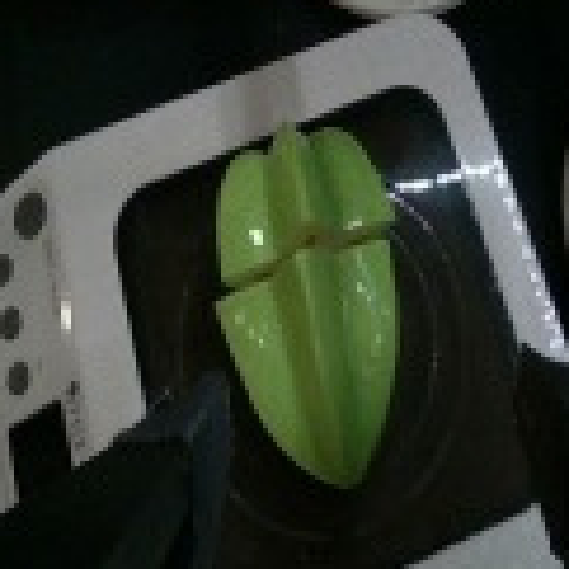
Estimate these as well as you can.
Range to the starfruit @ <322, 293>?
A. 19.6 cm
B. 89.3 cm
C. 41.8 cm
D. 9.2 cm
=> A
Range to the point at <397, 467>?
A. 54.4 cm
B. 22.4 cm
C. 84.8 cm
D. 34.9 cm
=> B
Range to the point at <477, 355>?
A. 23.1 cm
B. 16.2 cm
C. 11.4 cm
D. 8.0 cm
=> A
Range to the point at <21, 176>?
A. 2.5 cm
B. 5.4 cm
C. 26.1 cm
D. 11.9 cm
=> C
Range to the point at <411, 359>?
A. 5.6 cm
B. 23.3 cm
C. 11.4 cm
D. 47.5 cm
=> B
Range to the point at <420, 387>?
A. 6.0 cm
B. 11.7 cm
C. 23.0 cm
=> C
